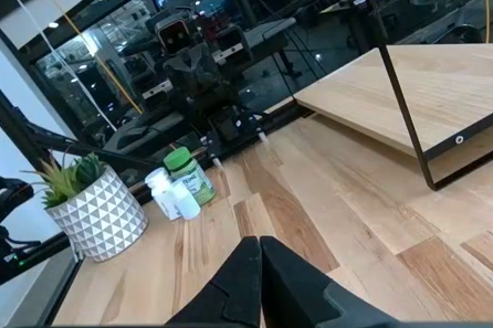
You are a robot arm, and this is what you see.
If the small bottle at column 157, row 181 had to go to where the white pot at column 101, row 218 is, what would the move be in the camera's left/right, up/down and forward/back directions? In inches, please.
left: 3.6; down: 2.4; back: 0.2
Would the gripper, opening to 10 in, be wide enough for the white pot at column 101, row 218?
Yes
